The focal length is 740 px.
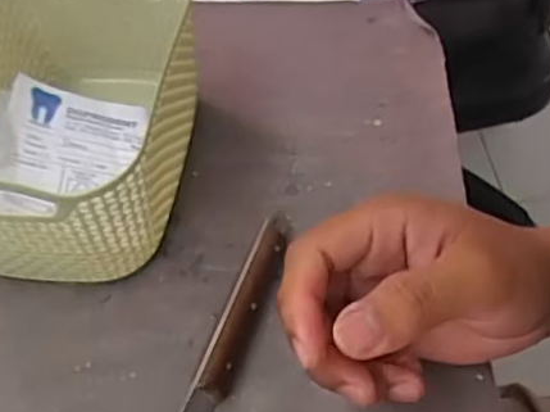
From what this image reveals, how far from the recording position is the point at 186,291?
1.228 feet

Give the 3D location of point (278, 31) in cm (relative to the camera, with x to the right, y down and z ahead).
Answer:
(0.3, -12.0, 50.0)

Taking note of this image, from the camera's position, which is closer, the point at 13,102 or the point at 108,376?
the point at 108,376

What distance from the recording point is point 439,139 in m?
0.425

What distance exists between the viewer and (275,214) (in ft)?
1.314

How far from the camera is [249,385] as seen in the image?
34.1cm

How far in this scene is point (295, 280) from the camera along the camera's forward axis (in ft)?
0.903

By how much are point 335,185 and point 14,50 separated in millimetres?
204

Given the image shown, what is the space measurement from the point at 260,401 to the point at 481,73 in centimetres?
75.3

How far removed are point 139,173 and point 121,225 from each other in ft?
0.092

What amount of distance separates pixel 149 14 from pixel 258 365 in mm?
211

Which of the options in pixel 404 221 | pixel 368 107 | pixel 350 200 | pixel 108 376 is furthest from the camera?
pixel 368 107

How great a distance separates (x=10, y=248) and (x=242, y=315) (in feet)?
0.366

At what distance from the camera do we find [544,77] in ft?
3.274

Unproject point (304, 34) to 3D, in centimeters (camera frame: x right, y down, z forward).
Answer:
(2.0, -11.7, 49.4)

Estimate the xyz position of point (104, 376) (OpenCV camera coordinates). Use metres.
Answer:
(-0.077, 0.076, 0.348)

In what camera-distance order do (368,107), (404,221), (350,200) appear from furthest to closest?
1. (368,107)
2. (350,200)
3. (404,221)

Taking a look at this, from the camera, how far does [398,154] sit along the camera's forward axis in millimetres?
418

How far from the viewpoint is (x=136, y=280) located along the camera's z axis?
0.376 meters

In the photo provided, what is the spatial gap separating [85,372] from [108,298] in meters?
0.039

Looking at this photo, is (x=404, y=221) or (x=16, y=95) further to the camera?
(x=16, y=95)

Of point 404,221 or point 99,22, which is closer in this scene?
point 404,221

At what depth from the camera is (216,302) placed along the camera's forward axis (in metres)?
0.370
